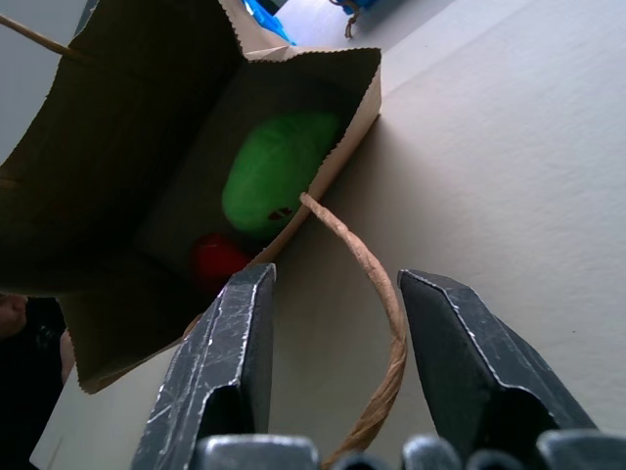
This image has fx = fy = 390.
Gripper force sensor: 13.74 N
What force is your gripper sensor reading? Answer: 13.74 N
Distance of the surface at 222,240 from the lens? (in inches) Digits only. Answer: 10.6
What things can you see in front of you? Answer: Paper bag with twisted handles, green object, red object, blue items, pale surface, part of a person, gripper fingers
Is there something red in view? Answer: Yes, there is a red object in view.
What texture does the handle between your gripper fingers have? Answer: Twisted, like rope
